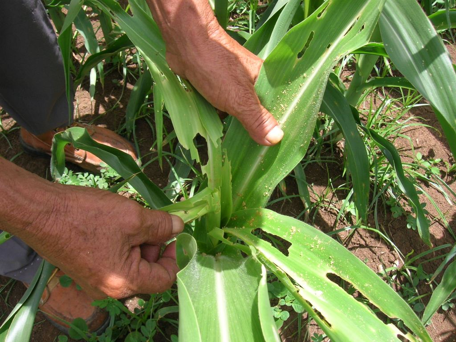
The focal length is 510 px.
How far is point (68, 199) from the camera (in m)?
0.719
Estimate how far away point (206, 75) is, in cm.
78.7
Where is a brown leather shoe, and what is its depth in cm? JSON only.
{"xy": [72, 152], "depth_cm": 109.6}
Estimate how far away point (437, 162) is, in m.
1.123
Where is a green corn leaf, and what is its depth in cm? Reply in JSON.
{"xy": [352, 145], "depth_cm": 86.9}
